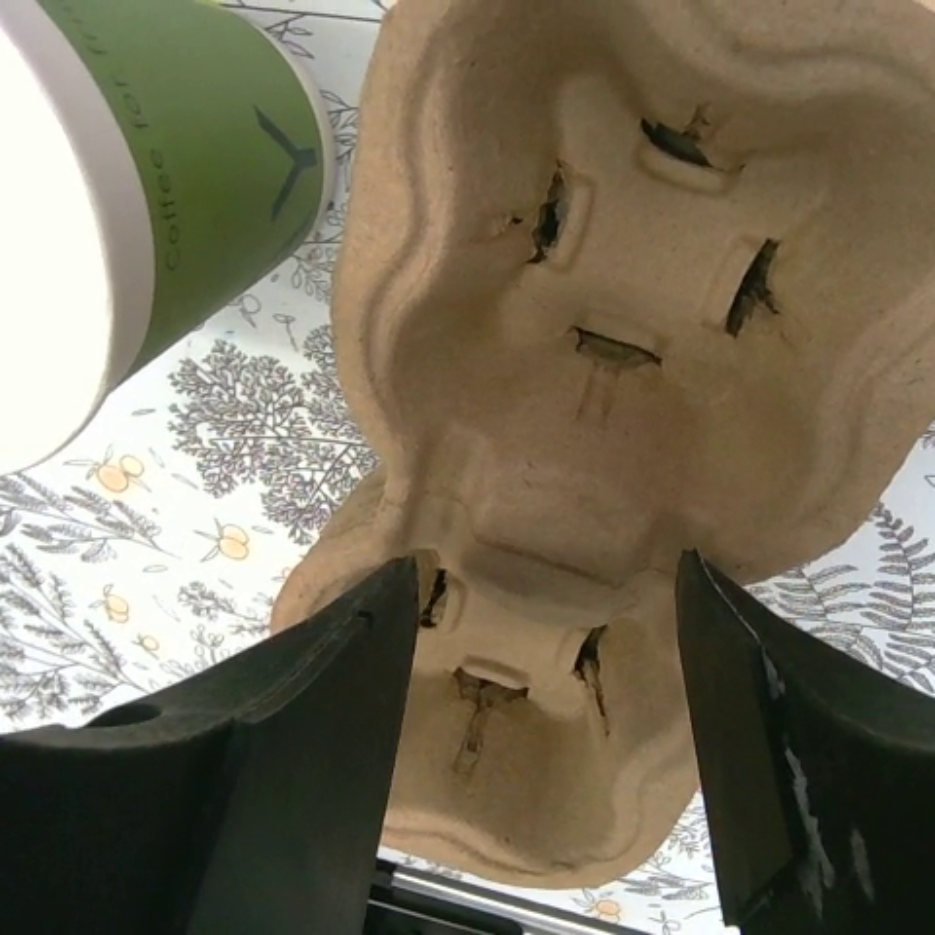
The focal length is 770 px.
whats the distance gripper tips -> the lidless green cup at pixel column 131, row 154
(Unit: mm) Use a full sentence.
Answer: The Euclidean distance from the gripper fingertips to the lidless green cup at pixel column 131, row 154 is 98 mm.
